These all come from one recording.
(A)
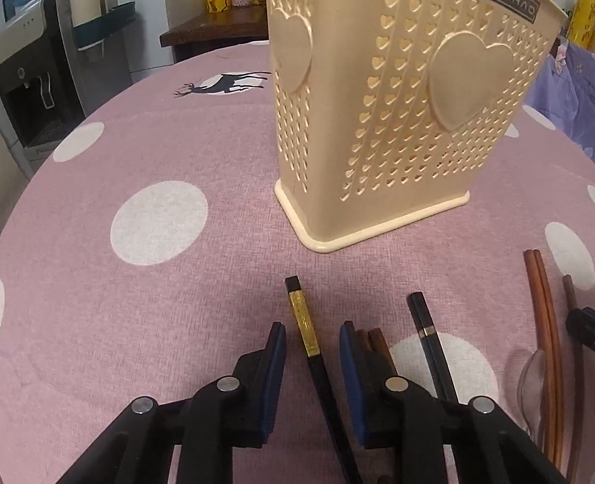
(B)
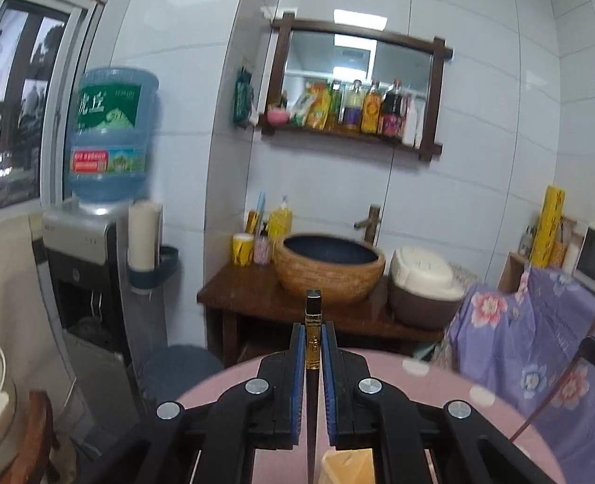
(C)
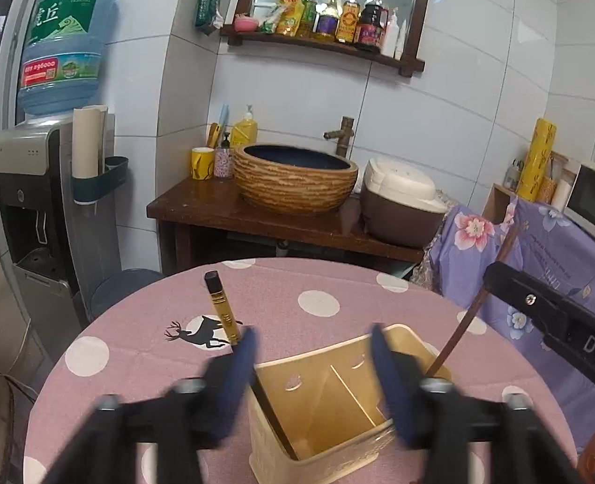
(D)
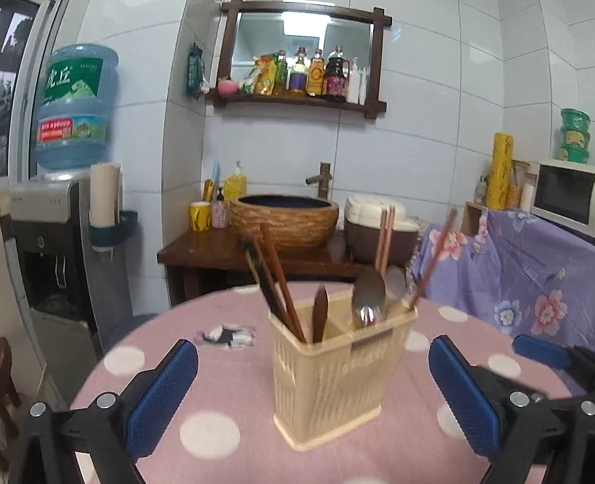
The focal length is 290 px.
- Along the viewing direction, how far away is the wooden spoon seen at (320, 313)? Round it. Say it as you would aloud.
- Twenty-eight centimetres.
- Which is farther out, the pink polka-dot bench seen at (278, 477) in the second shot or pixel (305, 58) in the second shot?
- Pixel (305, 58) in the second shot.
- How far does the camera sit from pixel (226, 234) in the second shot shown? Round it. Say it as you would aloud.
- One hundred seven centimetres.
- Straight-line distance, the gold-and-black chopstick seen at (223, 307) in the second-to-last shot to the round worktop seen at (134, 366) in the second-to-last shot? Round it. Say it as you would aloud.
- Twenty-six centimetres.
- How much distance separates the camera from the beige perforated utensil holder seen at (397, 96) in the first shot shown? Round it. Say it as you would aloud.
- Nine centimetres.
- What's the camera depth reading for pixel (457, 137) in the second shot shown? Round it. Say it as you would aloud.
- One hundred five centimetres.
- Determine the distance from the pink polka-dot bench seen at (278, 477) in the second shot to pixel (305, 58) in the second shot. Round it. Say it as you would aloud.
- One hundred thirty-six centimetres.
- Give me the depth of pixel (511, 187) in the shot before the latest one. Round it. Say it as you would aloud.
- One hundred one centimetres.
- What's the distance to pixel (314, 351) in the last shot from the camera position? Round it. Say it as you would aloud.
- Twenty-one centimetres.
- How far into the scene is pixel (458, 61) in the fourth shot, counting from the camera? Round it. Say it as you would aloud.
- One hundred seven centimetres.
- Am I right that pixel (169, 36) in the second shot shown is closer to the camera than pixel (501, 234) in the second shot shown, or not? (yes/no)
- Yes.
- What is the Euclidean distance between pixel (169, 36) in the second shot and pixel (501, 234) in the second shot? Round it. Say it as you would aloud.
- One hundred sixty centimetres.
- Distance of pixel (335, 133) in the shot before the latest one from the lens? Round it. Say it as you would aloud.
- Ninety-five centimetres.
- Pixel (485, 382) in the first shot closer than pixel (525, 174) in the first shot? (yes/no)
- Yes.
